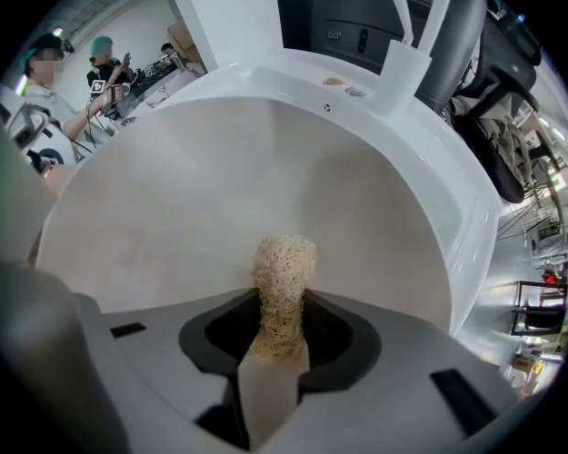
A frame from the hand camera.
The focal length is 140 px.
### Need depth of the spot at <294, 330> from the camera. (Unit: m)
0.089 m

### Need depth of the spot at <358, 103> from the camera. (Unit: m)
0.162 m

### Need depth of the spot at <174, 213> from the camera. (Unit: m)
0.126 m

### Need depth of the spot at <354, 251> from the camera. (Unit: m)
0.128 m

